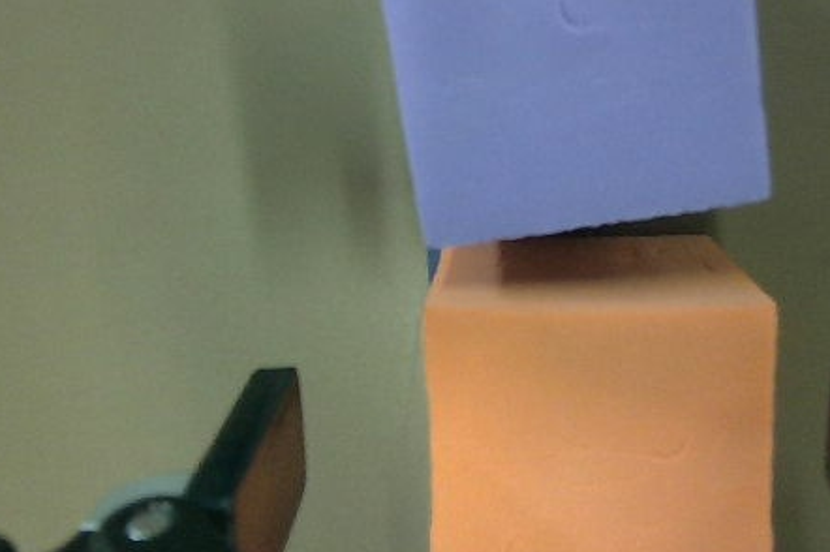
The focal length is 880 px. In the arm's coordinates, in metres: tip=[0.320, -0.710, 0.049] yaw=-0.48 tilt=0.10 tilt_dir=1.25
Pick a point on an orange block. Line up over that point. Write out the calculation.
Orange block: pixel (601, 368)
Going straight down, the gripper lands at: (565, 386)
Gap right in the picture ≈ 0.006 m
Gap up in the picture ≈ 0.008 m
Picture right, in the arm's axes = (cos(yaw), sin(yaw)) = (cos(-0.48), sin(-0.48)) = (0.887, -0.462)
Picture up, in the arm's axes = (-sin(yaw), cos(yaw)) = (0.462, 0.887)
Move = gap right * picture right + gap up * picture up = 0.006 * (0.887, -0.462) + 0.008 * (0.462, 0.887) = (0.009, 0.004) m
Goal = tip + move = (0.320, -0.710) + (0.009, 0.004) = (0.329, -0.706) m
Distance to move = sqrt(0.009^2 + 0.004^2) = 0.010 m
Lined up already (within 0.02 m)? 0.010 < 0.02, so yes
